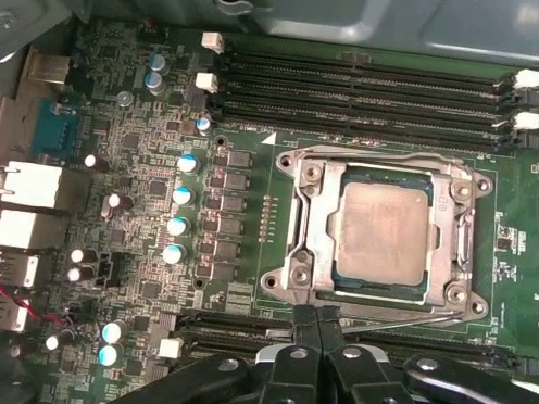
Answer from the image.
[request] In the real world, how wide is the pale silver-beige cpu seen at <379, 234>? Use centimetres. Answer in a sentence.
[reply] To fit around the pale silver-beige cpu seen at <379, 234>, the fingers should spread 3.9 centimetres.
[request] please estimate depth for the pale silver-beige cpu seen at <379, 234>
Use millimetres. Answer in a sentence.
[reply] The camera is separated from the pale silver-beige cpu seen at <379, 234> by 191 millimetres.
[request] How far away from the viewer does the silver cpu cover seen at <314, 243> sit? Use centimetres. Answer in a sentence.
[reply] The silver cpu cover seen at <314, 243> sits 19.1 centimetres from the camera.
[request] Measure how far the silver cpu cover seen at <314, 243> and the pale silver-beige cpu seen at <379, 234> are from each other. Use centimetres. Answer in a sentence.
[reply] Taking depth into account, the silver cpu cover seen at <314, 243> and the pale silver-beige cpu seen at <379, 234> are 2.9 centimetres apart.
